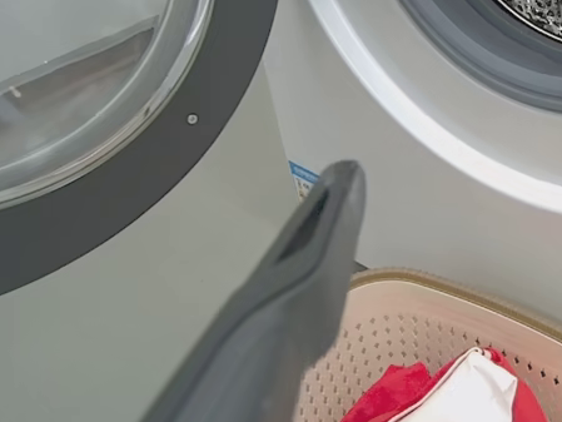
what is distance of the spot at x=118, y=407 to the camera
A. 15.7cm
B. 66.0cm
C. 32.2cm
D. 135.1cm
B. 66.0cm
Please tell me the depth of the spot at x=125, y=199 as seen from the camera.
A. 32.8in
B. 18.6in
B. 18.6in
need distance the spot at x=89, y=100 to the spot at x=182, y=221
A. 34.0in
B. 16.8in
B. 16.8in
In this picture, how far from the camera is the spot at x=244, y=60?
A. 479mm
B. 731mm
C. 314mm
A. 479mm
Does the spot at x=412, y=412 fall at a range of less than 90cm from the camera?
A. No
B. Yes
B. Yes
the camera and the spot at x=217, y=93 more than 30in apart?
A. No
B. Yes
A. No
